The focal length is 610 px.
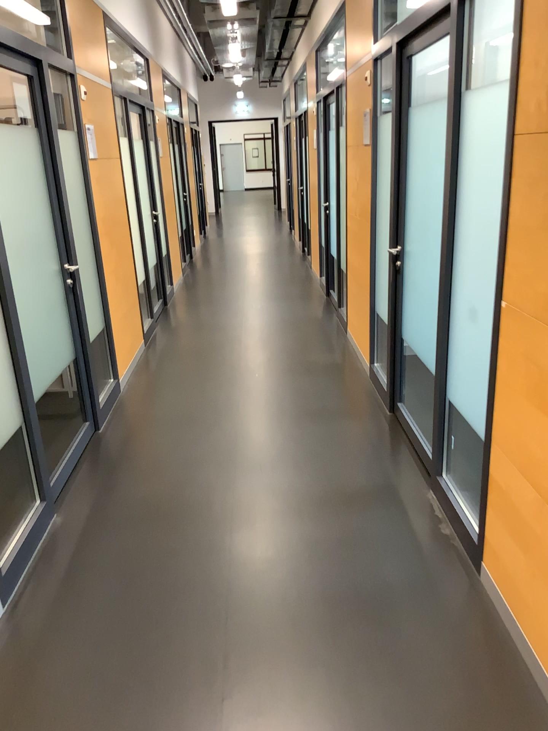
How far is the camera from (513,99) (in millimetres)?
1734

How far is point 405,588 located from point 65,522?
1532mm

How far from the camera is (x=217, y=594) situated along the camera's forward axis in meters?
2.28

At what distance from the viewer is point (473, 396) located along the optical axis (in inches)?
91.3

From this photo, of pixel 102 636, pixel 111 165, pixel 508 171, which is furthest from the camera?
pixel 111 165

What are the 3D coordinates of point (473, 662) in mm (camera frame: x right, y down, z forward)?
(639, 969, 1927)

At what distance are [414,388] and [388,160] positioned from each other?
4.72ft

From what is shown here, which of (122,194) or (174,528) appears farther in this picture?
(122,194)

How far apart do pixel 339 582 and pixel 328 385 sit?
2043mm

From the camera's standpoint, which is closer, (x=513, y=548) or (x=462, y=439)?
(x=513, y=548)

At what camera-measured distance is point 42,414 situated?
143 inches

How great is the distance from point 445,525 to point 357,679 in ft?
2.96

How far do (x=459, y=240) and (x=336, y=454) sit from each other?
4.54ft

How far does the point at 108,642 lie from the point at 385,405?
7.35 ft

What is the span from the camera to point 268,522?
8.87 ft

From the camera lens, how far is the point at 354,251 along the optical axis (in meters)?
4.64

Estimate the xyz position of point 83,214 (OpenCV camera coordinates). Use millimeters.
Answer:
(-1128, -851, 3600)

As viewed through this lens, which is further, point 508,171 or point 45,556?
point 45,556

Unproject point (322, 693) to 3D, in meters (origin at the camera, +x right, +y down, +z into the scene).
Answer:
(0.15, 1.02, 1.84)

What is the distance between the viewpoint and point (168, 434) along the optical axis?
3.61 metres

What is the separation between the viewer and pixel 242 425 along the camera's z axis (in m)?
3.68

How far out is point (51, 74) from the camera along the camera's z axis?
3158 mm

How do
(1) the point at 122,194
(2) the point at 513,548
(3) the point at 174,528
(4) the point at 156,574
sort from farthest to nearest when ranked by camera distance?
(1) the point at 122,194 → (3) the point at 174,528 → (4) the point at 156,574 → (2) the point at 513,548
